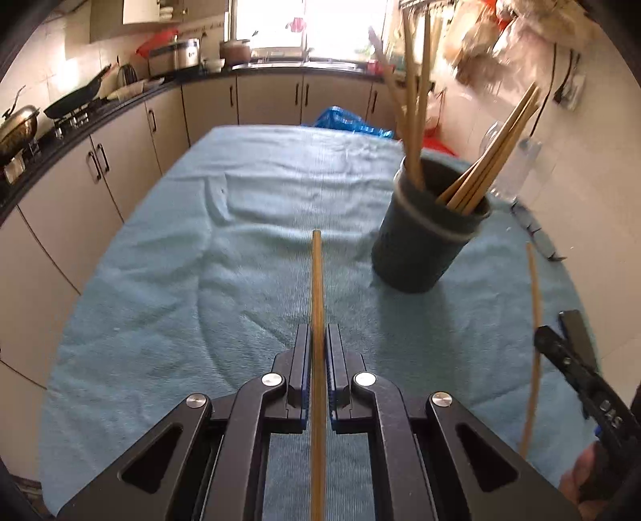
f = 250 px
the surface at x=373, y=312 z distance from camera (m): 0.203
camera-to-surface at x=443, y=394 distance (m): 0.066
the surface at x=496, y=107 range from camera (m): 0.555
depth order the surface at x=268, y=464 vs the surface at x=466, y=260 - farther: surface at x=466, y=260
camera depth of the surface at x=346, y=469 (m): 0.121
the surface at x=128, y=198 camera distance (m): 0.838
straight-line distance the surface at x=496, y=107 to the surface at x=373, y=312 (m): 0.902
